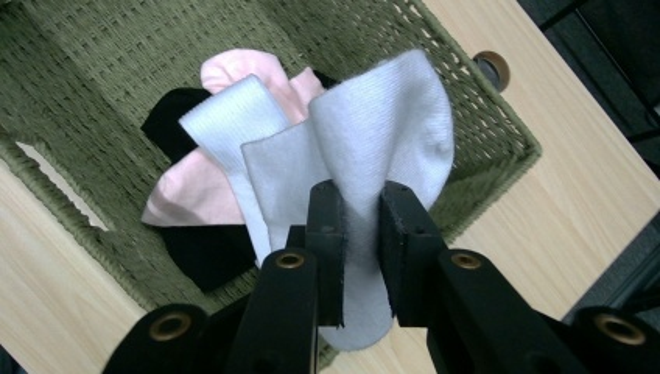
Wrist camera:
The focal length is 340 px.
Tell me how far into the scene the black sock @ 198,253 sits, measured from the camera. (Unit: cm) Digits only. 29.2
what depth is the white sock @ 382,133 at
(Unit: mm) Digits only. 92
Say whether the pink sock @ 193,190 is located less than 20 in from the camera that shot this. Yep
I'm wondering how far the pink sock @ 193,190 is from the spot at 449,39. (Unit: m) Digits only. 0.225
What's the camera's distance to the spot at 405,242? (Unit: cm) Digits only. 7.6
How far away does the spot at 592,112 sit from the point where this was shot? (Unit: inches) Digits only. 15.2
